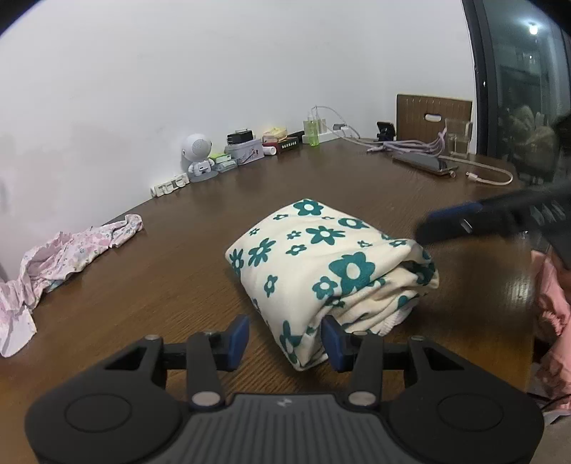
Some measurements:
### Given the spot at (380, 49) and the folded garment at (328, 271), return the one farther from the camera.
The spot at (380, 49) is further away.

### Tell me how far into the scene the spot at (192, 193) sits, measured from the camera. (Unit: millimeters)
Looks like 597 millimeters.

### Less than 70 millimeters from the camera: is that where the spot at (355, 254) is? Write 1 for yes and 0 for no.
0

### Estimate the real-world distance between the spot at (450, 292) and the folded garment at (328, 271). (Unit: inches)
roughly 6 inches

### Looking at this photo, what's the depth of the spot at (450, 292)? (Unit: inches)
Depth: 9 inches.

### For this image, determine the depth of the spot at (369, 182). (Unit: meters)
It's about 0.48 meters away.

